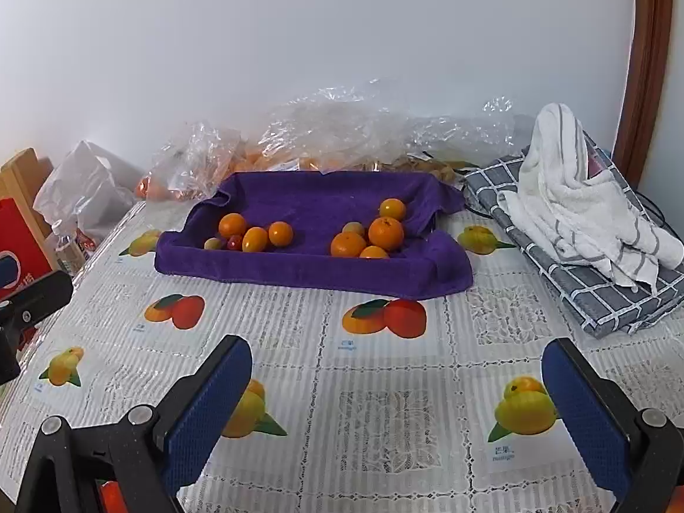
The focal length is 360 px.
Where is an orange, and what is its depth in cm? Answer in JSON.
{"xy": [384, 232], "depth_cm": 41.6}
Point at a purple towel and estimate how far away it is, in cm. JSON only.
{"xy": [430, 266], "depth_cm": 36.8}
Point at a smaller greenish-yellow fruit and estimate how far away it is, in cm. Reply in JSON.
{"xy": [251, 407], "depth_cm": 26.8}
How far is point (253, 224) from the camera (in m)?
0.49
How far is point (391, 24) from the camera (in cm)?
51.7
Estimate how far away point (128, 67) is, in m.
0.53
